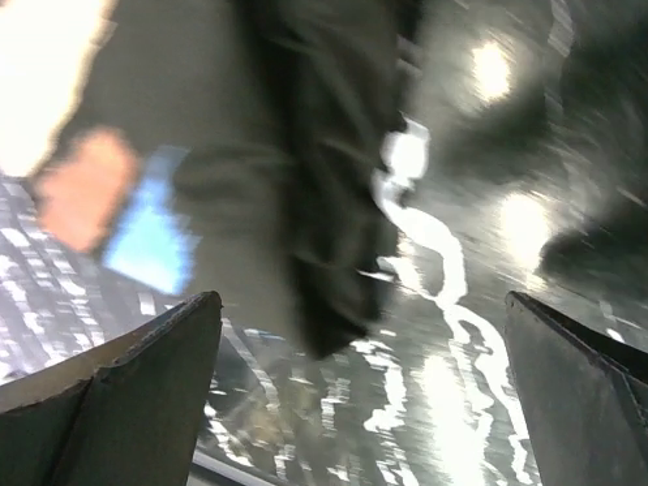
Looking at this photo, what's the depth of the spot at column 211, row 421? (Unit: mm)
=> 356
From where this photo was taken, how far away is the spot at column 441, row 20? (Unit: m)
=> 0.134
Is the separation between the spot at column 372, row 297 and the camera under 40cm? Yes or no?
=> Yes
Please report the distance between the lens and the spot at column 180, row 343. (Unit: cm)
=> 12.1
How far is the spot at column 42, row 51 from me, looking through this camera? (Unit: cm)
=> 19.9
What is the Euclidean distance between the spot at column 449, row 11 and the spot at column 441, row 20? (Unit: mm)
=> 3
